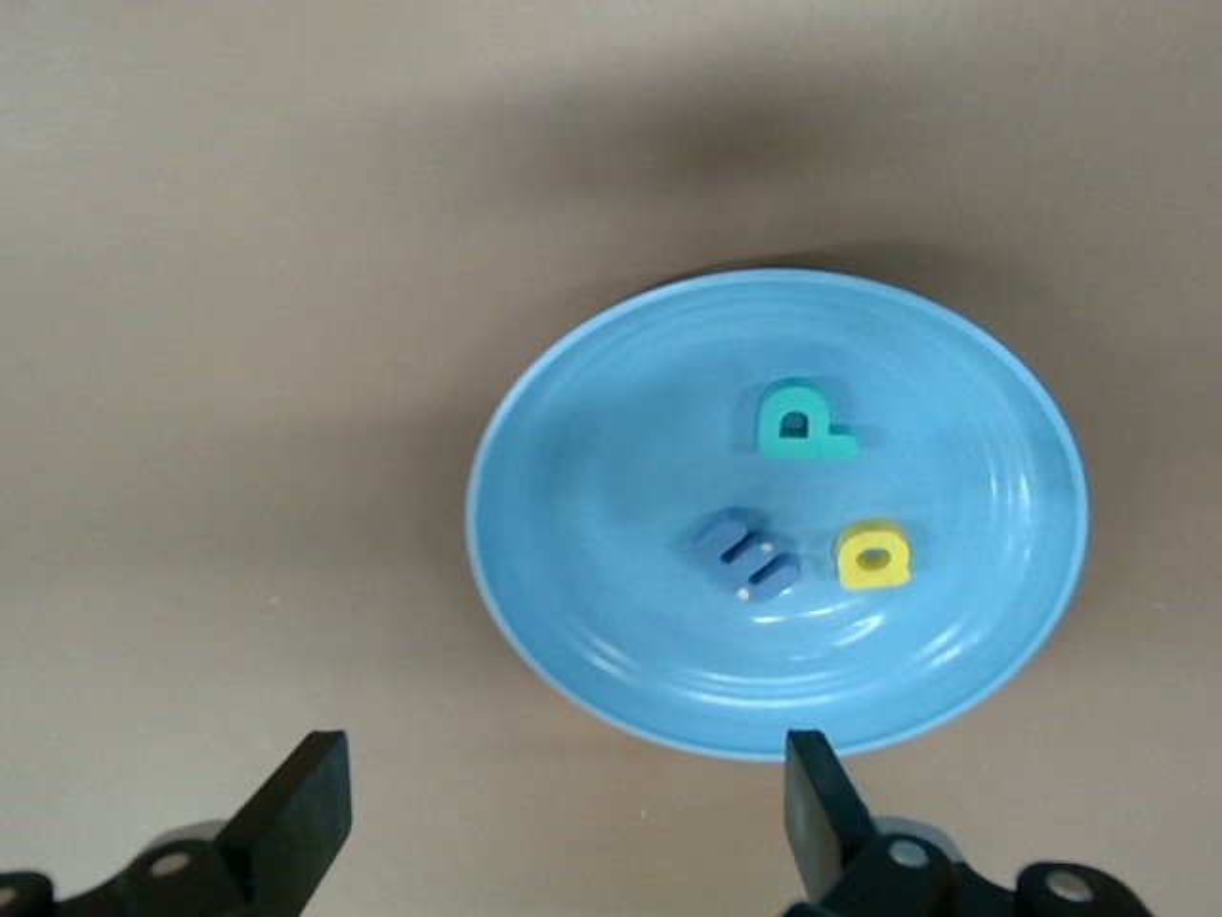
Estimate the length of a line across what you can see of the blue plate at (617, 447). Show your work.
True size ~ 19.1 cm
Edges: (468, 514), (1087, 514)
Size in the image = 1087 - 468 = 619 px
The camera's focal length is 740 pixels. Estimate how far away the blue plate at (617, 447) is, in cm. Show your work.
Depth = focal length * true size / size in the image = 740 * 19.1 / 619 = 22.8 cm
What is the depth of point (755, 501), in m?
0.257
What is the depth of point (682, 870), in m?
0.385
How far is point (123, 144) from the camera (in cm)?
22.7
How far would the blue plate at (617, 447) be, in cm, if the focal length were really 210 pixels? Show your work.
Depth = focal length * true size / size in the image = 210 * 19.1 / 619 = 6.5 cm
